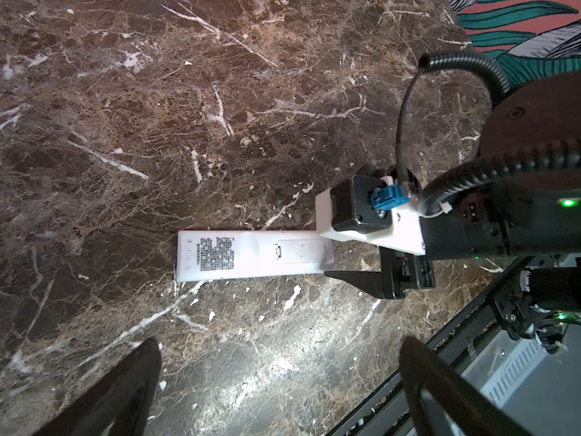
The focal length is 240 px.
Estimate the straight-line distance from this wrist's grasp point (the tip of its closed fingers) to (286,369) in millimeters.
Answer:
212

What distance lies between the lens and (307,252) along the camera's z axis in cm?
29.0

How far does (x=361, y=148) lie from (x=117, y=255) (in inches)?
13.73

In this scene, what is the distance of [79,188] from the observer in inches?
9.34

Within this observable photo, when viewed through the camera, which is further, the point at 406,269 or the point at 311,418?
the point at 311,418

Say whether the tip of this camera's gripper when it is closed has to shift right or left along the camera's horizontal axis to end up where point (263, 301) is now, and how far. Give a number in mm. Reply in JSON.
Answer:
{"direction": "left", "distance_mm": 26}

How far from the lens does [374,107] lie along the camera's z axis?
0.416m

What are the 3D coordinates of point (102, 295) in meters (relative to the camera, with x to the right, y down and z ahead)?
(-0.181, 0.069, 0.228)

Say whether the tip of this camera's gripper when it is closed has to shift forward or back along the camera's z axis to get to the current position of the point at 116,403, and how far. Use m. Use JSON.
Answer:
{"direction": "back", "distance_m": 0.027}

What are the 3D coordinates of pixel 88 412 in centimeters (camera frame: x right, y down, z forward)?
(-5.1, 4.5, 6.0)

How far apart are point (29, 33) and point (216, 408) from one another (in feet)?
1.390

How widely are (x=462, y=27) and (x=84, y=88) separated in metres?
0.759

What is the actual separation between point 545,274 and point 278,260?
44.4 centimetres

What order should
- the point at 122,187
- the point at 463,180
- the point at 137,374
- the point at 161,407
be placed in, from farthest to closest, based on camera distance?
the point at 122,187 > the point at 161,407 > the point at 463,180 > the point at 137,374

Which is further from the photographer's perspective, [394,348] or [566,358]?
[566,358]

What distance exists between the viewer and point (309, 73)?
0.380 m

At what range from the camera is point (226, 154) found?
0.992 ft

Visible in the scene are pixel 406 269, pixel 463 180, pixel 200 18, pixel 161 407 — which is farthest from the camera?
pixel 200 18

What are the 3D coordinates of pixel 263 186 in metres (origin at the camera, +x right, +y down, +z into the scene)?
(-0.036, -0.039, 0.312)

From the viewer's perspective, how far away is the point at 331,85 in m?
0.391

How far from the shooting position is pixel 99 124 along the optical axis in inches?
10.05

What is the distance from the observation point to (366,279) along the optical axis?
227 mm

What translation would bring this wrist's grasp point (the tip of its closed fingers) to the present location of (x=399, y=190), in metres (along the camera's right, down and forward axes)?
(0.069, -0.063, 0.049)

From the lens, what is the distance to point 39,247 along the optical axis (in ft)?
0.711

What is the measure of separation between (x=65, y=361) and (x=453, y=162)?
591 mm

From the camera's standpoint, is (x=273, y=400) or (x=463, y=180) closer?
(x=463, y=180)

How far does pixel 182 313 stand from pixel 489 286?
1.535 feet
